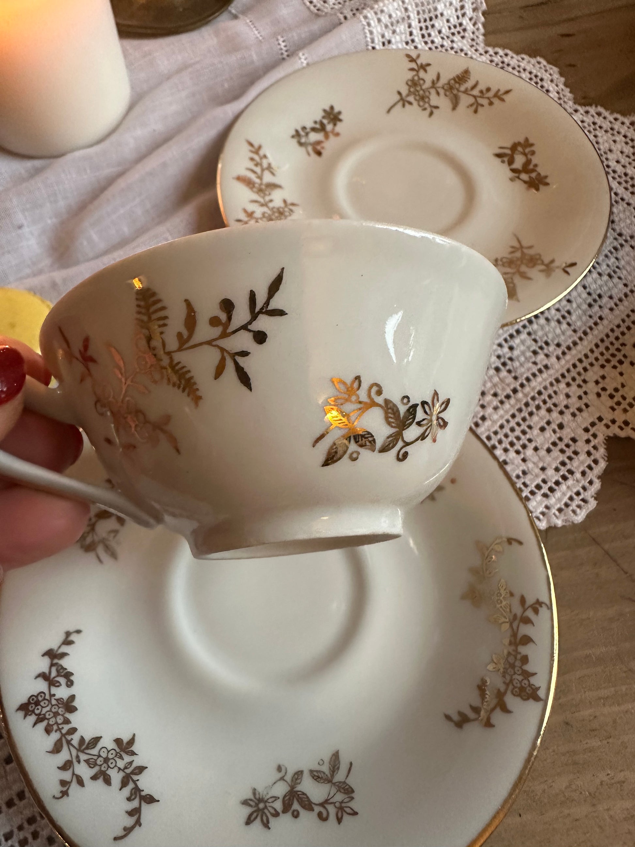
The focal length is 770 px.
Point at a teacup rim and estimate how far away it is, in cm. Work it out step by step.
Position in the image: (289, 224)
Edge pixels: (56, 302), (483, 255)
Apparent span = √((483 - 56)² + (302 - 255)²) = 430 px
True span ≈ 8.4 cm
Distance from the camera = focal length · true span / apparent span = 770 · 8.4 / 430 = 15.0 cm
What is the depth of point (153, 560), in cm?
23.3
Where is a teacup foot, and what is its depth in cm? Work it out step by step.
Position in the image: (296, 533)
Edge pixels: (190, 544), (401, 521)
Apparent span = √((401 - 190)² + (544 - 521)²) = 212 px
True span ≈ 4.8 cm
Distance from the camera = focal length · true span / apparent span = 770 · 4.8 / 212 = 17.4 cm
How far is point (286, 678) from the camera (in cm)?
21.4
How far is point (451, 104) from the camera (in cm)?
33.5
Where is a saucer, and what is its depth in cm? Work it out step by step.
Position in the image: (427, 162)
Edge pixels: (241, 118), (607, 206)
Apparent span = √((607 - 241)² + (206 - 118)²) = 376 px
True span ≈ 15.2 cm
Distance from the camera = focal length · true span / apparent span = 770 · 15.2 / 376 = 31.1 cm
